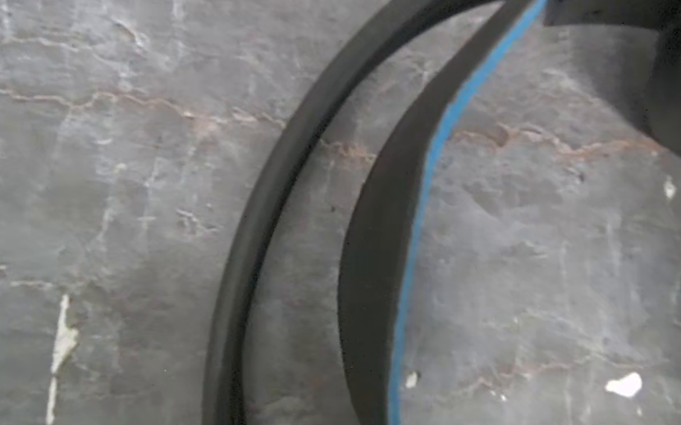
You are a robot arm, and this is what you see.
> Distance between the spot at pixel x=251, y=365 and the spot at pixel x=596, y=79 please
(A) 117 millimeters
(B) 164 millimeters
(A)
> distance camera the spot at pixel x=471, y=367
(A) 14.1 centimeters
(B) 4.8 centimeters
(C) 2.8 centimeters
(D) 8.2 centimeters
(A)
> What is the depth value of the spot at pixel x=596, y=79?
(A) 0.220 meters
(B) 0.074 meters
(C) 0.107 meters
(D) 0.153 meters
(D)
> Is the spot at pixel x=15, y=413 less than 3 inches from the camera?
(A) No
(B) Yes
(A)
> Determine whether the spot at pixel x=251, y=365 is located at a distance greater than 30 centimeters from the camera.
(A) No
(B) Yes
(A)
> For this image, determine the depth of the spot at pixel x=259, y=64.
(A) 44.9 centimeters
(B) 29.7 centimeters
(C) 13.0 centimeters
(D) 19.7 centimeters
(C)
